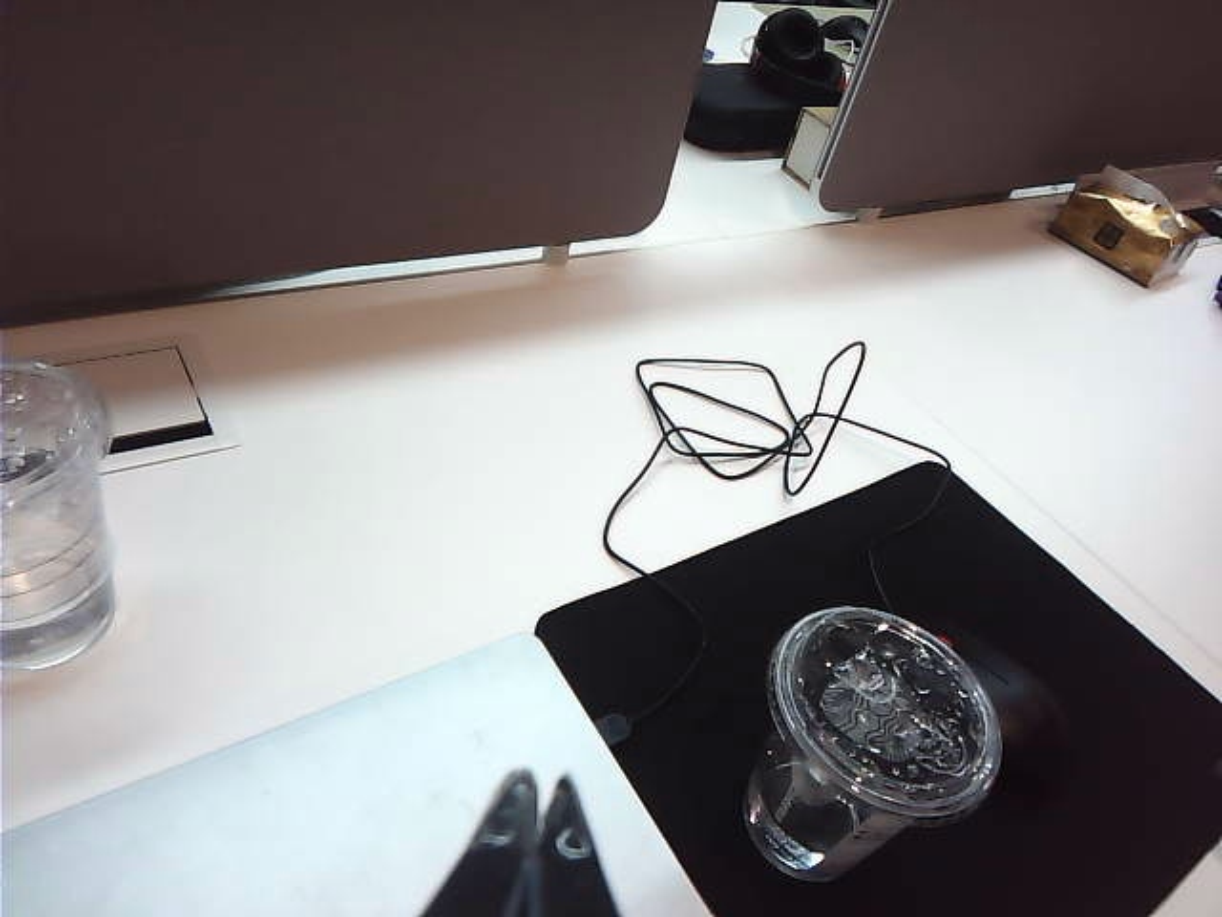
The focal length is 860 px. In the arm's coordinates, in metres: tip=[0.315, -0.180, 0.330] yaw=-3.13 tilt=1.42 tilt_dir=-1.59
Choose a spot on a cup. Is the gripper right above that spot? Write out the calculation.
Cup: at (884, 744)
Spot straight below the gripper: below the picture
Error right in the picture: about 0.143 m
Error up in the picture: about 0.151 m
Picture right, in the arm's axes = (cos(yaw), sin(yaw)) = (cos(-3.13), sin(-3.13)) = (-1.000, -0.012)
Picture up, in the arm's axes = (-sin(yaw), cos(yaw)) = (0.012, -1.000)
Move = error right * picture right + error up * picture up = 0.143 * (-1.000, -0.012) + 0.151 * (0.012, -1.000) = (-0.141, -0.153) m
Target = tip + move = (0.315, -0.180) + (-0.141, -0.153) = (0.174, -0.333) m
Length of the move = sqrt((-0.141)^2 + (-0.153)^2) = 0.208 m
Lined up (within 0.02 m)? 0.208 >= 0.02, so no
